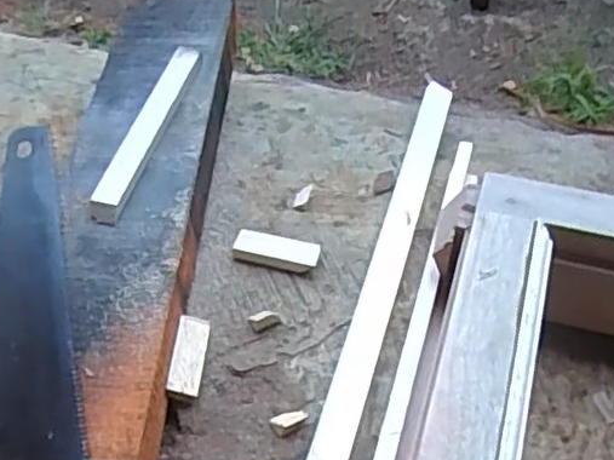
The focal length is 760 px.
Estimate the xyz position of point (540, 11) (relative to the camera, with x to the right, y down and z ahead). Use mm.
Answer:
(344, -323, 1148)

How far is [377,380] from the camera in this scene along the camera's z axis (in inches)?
23.88

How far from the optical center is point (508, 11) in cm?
115.5

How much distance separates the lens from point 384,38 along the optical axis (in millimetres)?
1117

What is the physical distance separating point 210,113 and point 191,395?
0.289 m

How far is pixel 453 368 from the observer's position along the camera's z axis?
1.583 feet

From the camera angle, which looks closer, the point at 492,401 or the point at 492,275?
the point at 492,401

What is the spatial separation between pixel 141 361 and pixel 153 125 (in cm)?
25.3

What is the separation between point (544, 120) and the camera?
940 mm

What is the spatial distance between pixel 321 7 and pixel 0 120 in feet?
1.725

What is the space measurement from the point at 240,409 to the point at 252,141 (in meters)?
0.314

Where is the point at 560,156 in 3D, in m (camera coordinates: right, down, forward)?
(0.261, -0.075, 0.799)

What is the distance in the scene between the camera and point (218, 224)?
2.377ft

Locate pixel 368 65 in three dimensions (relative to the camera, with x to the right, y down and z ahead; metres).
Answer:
(0.085, -0.230, 1.076)

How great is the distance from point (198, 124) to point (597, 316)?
0.392m

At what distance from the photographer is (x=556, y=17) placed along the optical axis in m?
1.134

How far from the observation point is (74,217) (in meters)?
0.647

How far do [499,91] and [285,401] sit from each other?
1.963 ft

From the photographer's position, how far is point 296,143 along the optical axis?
2.605ft
